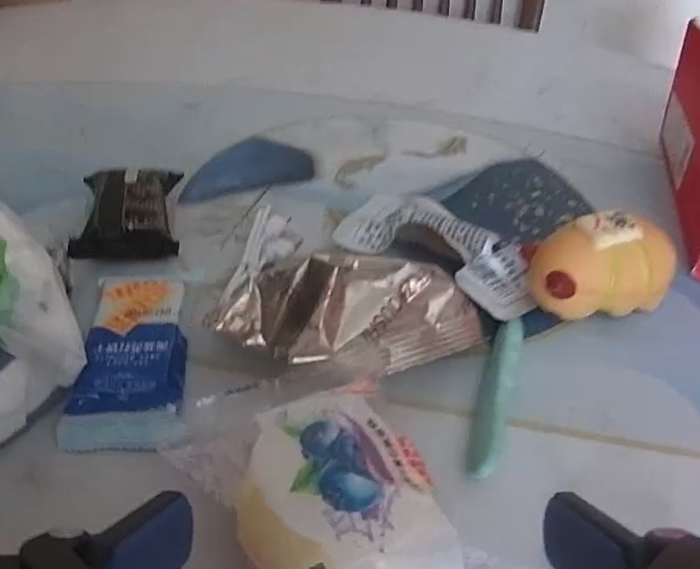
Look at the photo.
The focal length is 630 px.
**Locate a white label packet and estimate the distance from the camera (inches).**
x=436, y=221, 12 in

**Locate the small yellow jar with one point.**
The camera can't see the small yellow jar from here.

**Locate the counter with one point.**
x=561, y=64

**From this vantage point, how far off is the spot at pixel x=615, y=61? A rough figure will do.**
The depth is 25 in.

